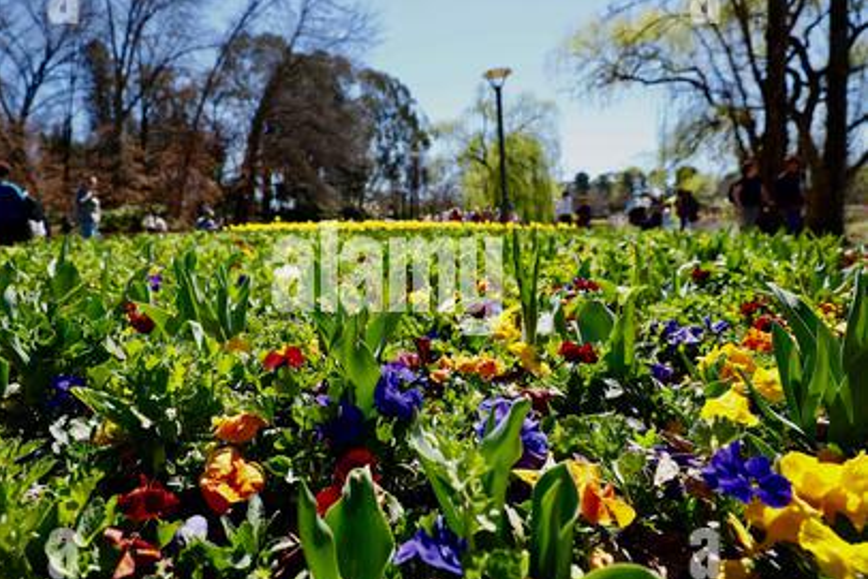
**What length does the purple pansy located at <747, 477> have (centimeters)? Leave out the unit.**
7.0

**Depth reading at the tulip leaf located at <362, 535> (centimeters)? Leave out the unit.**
69.3

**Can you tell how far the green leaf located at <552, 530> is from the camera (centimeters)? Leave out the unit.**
68.8

